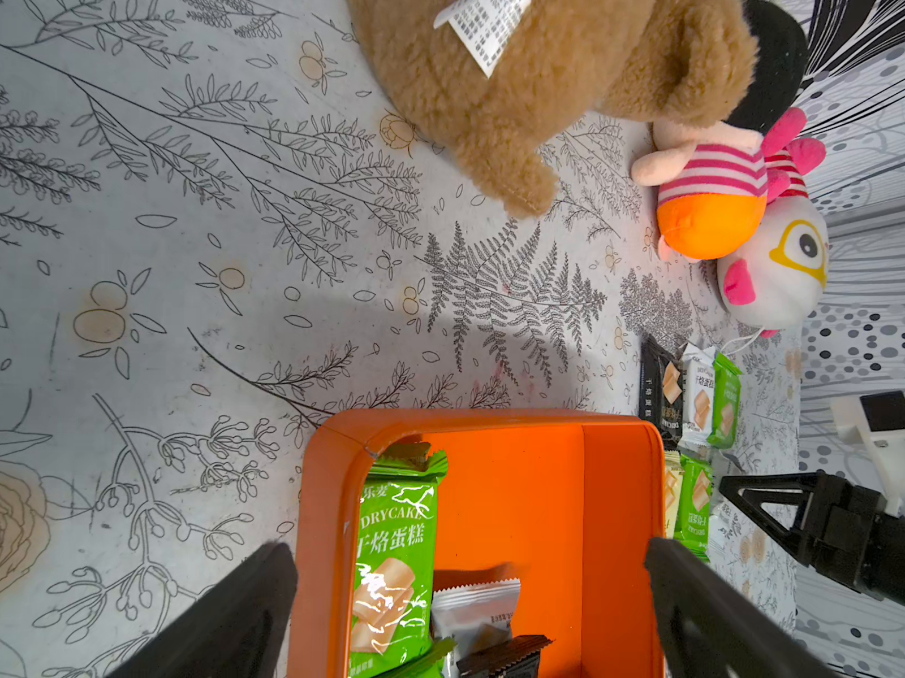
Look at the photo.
1. Tell me how far the end effector's fingertips are from the black packet at <657, 408>. (Unit: centimeters) Number only.
25.7
2. Project the fingertip-to-brown teddy bear at <642, 60> vector onto the approach axis: how long is it in centimeters? Number only.
19.4
3. How far should the hand move laterally to line up with the white packet at <473, 611> in centimeters?
right 0.5
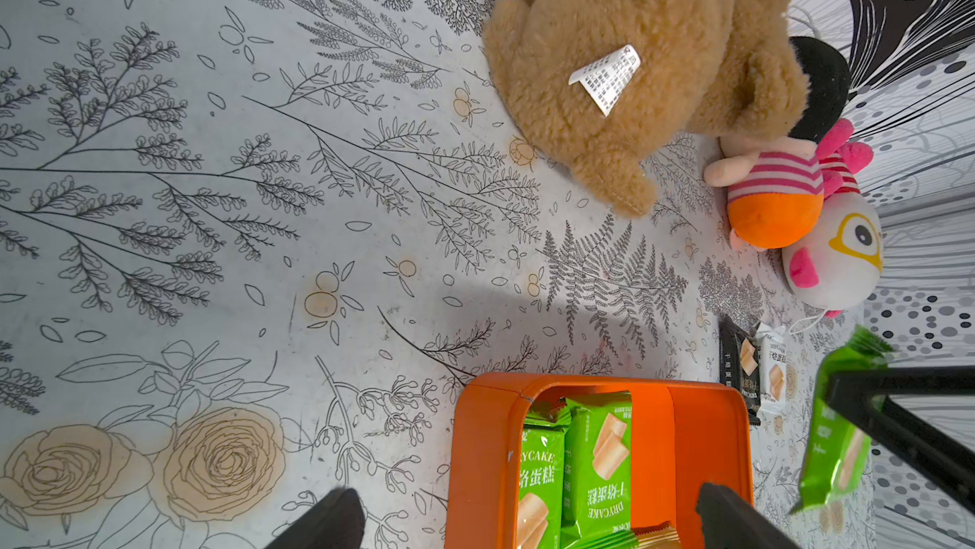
4. Tell me how far the end effector's fingertips are from the brown teddy bear at <632, 8>. (Unit: centimeters) Number only.
18.9
5. Project the fingertip-to-white packet at <770, 335> vector onto the approach axis: how long is it in centimeters? Number only.
25.1
6. How far should the hand move laterally to line up with the white packet at <770, 335> in centimeters?
right 25.2
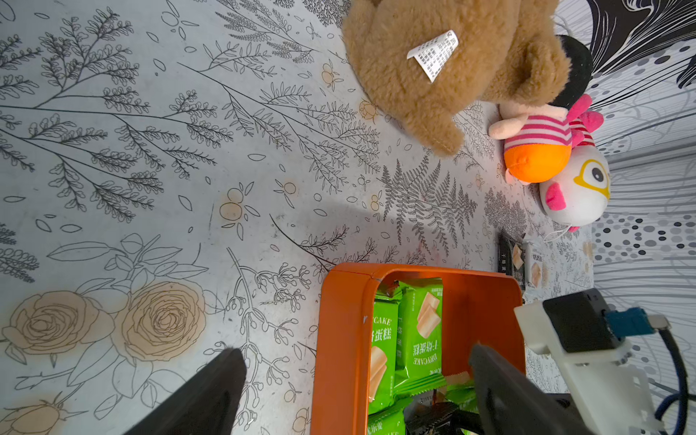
7. Tell me how far the end effector's fingertips are from the brown teddy bear at <477, 74>. (Unit: centimeters) Number only.
18.6
